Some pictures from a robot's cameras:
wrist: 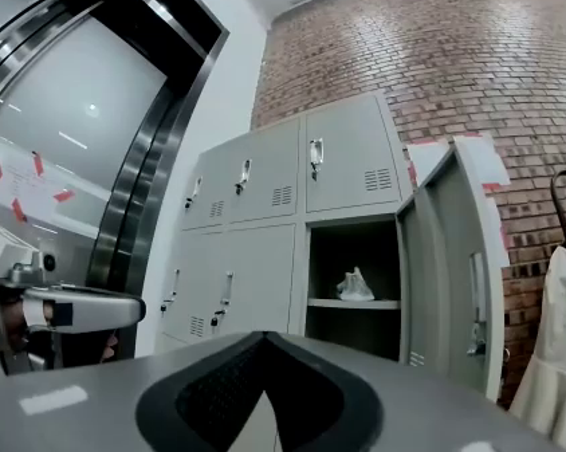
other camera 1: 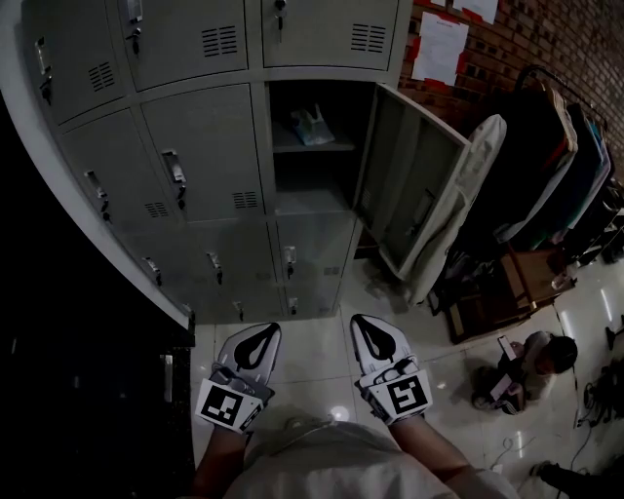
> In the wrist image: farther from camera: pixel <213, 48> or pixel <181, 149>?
pixel <213, 48>
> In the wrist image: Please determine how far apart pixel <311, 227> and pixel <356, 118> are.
~40.0 cm
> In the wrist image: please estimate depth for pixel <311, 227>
~58.4 cm
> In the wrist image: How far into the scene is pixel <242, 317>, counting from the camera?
~56.1 cm
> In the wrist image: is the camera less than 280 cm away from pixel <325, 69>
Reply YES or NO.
YES
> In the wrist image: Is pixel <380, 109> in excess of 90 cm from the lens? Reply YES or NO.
NO
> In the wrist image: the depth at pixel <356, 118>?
~62.1 cm
